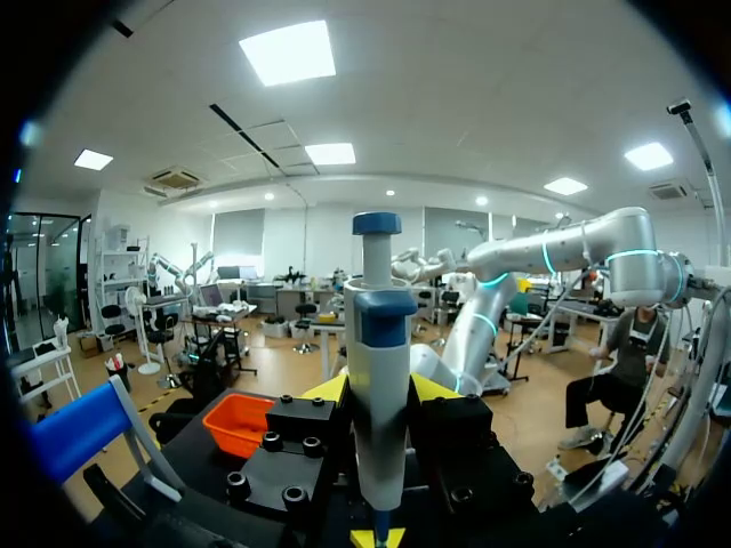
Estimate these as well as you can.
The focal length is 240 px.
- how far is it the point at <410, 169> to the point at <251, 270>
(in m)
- Best guess: 3.934 m.
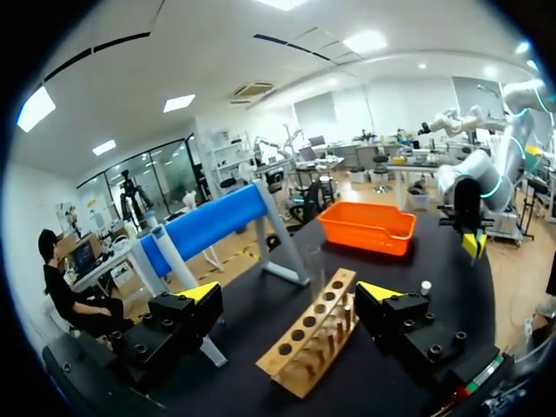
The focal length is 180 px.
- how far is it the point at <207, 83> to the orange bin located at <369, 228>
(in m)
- Best guess: 3.516 m.
